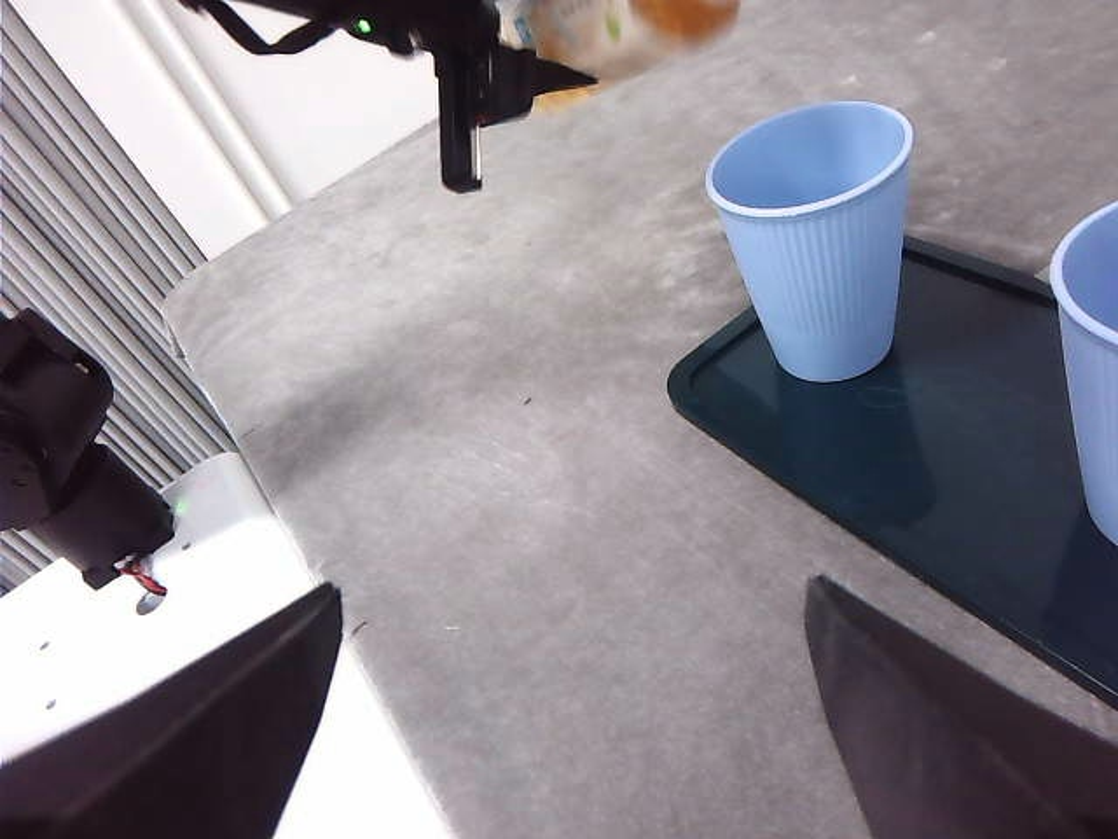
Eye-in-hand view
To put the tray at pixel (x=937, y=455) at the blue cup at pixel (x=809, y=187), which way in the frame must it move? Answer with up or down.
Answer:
up
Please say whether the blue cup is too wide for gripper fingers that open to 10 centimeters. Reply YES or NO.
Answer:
NO
